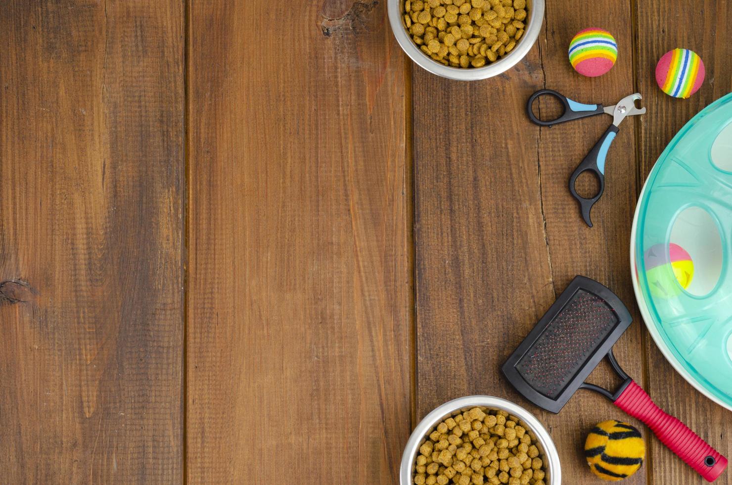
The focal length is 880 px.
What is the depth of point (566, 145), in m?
0.66
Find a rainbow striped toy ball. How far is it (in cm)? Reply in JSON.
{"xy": [593, 52], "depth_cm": 63.3}
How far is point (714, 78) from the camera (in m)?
0.66
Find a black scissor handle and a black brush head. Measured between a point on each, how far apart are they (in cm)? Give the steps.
Black scissor handle: pixel (595, 169), depth ≈ 65.4 cm
Black brush head: pixel (567, 344), depth ≈ 63.3 cm
Offset across the image ≈ 13.1 cm
Depth offset = 65.4 − 63.3 = 2.1 cm
Distance = √(offset across the image² + depth offset²) = √(13.1² + 2.1²) = 13.3 cm
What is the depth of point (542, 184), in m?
0.66
